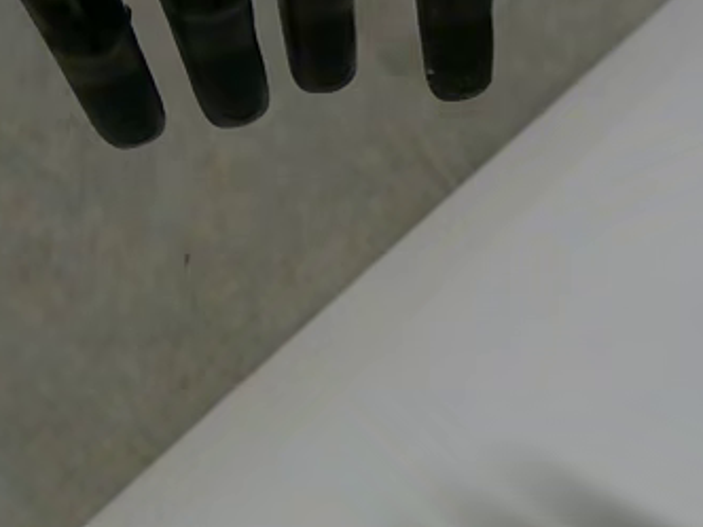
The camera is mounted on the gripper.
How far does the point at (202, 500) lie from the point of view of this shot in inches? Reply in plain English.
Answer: Depth: 20.7 inches.
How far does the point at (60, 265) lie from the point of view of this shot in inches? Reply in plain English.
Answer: Depth: 25.1 inches.
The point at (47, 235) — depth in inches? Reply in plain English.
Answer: Its depth is about 25.0 inches.
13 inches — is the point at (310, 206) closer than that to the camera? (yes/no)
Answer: no
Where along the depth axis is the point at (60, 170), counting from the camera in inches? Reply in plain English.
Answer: It's about 25.0 inches away.
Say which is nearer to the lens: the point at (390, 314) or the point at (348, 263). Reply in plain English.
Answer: Should be the point at (390, 314).
